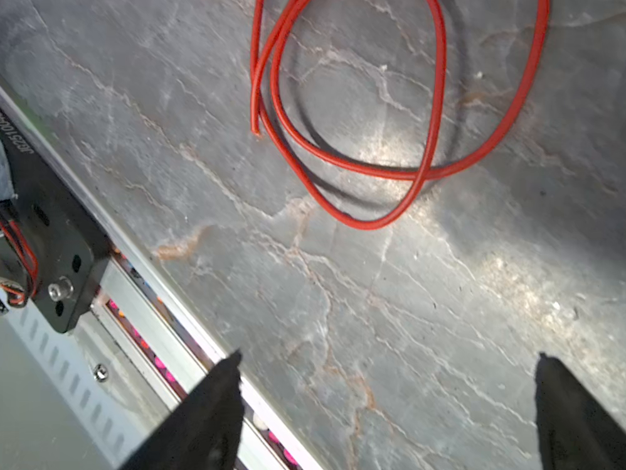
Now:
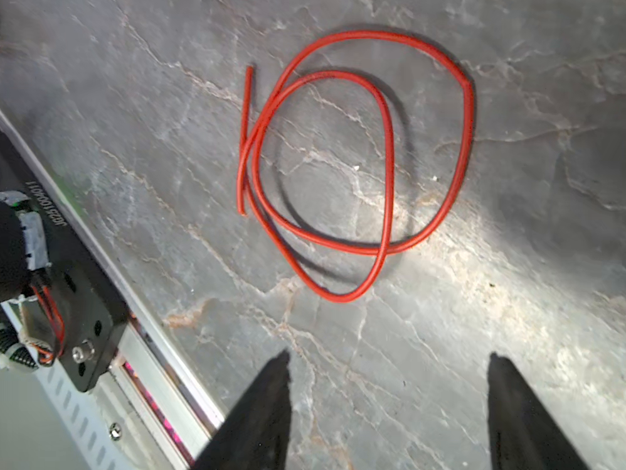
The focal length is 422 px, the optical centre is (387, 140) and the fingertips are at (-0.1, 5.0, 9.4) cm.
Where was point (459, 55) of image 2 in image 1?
out of view
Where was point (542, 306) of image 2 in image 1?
[600, 213]
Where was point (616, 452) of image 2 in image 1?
out of view
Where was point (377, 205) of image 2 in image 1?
[408, 111]
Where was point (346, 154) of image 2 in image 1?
[372, 51]
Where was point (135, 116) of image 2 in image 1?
[112, 21]
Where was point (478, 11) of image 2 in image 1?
out of view
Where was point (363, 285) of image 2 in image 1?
[393, 213]
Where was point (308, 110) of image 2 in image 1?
[325, 2]
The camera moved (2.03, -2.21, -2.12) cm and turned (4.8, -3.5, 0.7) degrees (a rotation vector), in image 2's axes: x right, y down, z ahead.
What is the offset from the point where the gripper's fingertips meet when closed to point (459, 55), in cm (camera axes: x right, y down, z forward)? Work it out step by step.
Match in image 1: out of view, so can't triangulate
Depth ≈ 15.0 cm
Right of the camera ≈ 2.6 cm
Down from the camera ≈ -2.8 cm
From the fingertips = (right, down, depth) − fingertips = (2.6, -2.8, 15.0) − (-0.1, 5.0, 9.4) = (2.7, -7.8, 5.6) cm
Between the fingers? no
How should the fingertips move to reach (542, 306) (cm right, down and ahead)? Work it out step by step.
Match in image 1: (600, 213)
Lens distortion: small
Without the rotation = (600, 213) rotated by (-4.8, 3.5, -0.7) degrees = (639, 250)
Disparity in x = 639 − 542 = 97 px
Pixels from centre = 639 − 387 = 252 px
Depth = (focal length × move right − pixels from centre × move ahead) / disparity = (422 × 2.03 − 252 × (-2.12)) / 97 = (856.66 − (-534.24)) / 97 = 1390.9 / 97 = 14.3 cm
Right of the camera ≈ 5.2 cm
Down from the camera ≈ 5.3 cm
From the fingertips = (right, down, depth) − fingertips = (5.2, 5.3, 14.3) − (-0.1, 5.0, 9.4) = (5.3, 0.3, 4.9) cm
Between the fingers? no
